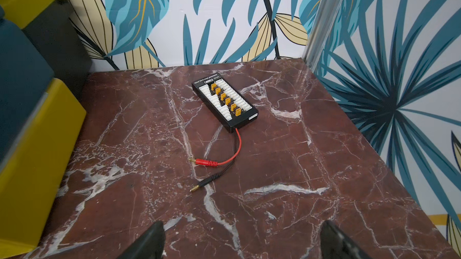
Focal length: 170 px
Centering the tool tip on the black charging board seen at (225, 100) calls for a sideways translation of three centimetres left.
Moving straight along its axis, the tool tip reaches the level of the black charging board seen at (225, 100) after twenty-seven centimetres.
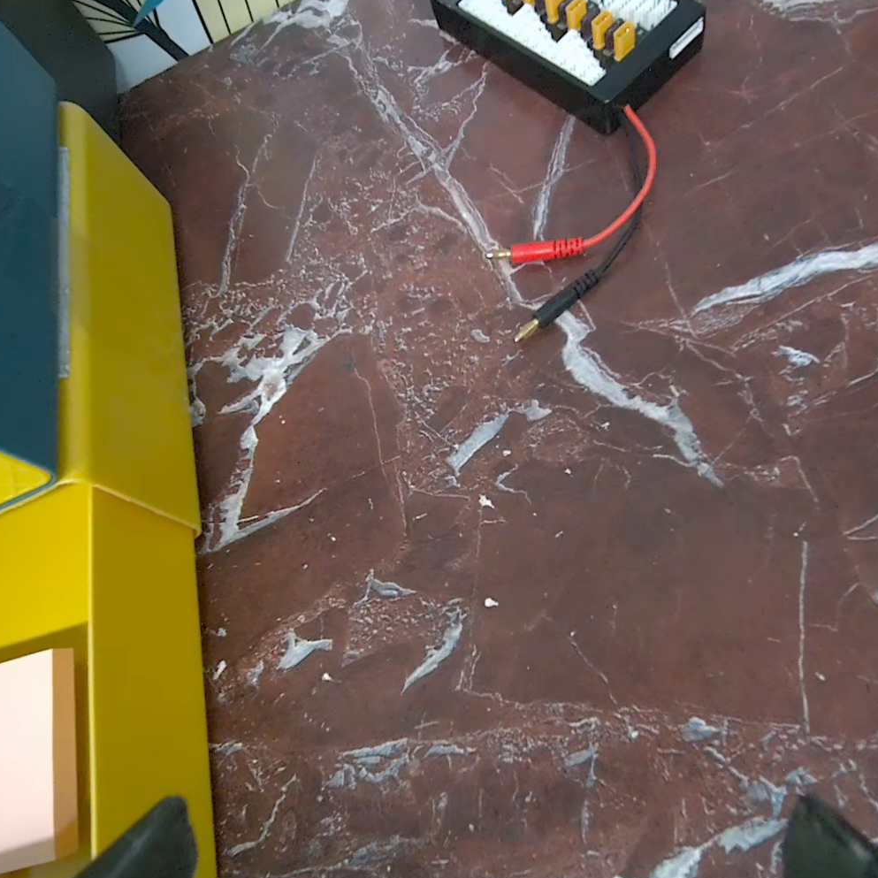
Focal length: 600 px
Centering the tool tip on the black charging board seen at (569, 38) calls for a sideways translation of four centimetres right.
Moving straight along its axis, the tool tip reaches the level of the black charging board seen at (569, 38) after thirty centimetres.
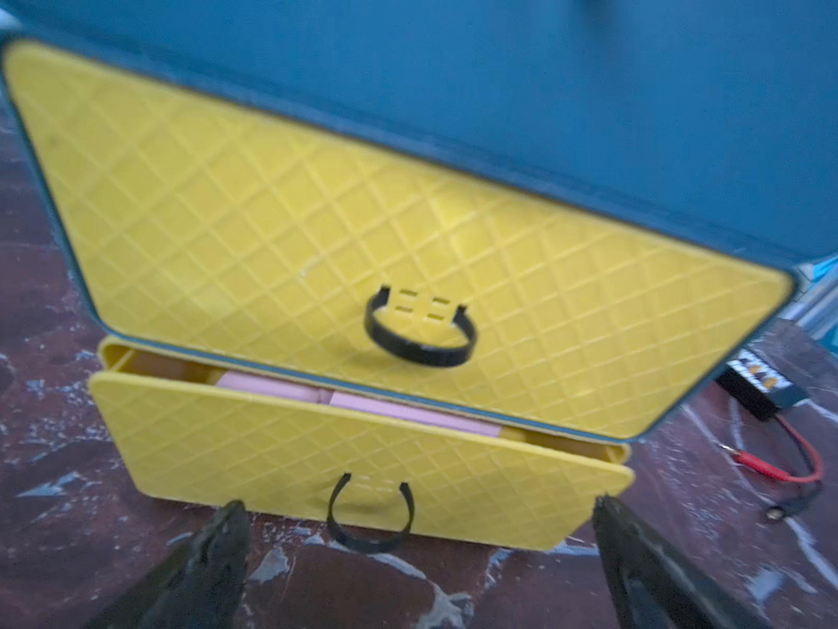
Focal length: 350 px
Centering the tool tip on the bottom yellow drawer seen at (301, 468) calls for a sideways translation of four centimetres left.
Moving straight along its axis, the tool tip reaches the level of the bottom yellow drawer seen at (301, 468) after three centimetres.
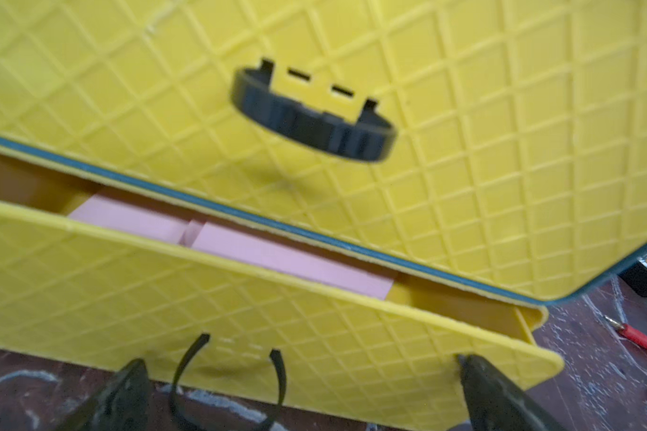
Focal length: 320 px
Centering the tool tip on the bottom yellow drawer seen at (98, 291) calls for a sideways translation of six centimetres left.
